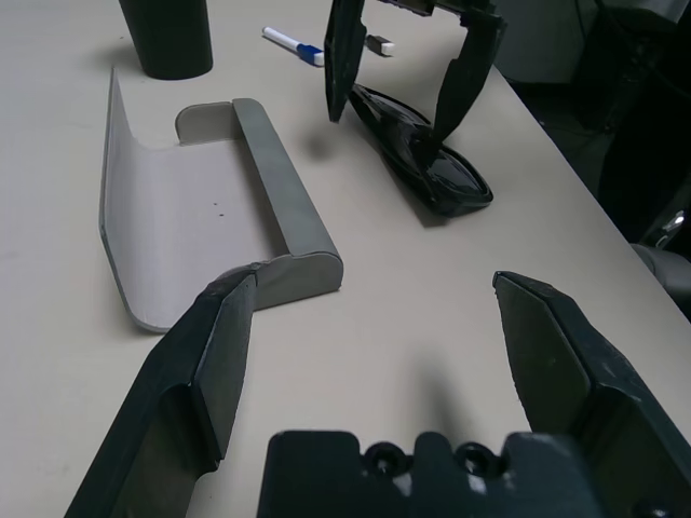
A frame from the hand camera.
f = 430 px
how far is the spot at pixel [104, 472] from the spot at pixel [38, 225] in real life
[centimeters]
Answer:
Straight line: 19.8 cm.
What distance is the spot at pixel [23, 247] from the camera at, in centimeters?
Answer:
The spot at pixel [23, 247] sits about 19.9 cm away.
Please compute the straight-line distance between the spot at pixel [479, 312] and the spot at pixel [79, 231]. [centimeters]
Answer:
Around 19.5 cm, point to point.
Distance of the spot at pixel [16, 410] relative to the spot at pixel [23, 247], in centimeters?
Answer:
I get 9.1 cm.
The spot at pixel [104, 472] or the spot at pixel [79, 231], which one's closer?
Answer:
That would be the spot at pixel [104, 472].
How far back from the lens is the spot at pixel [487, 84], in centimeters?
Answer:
About 36.0 cm from the camera.
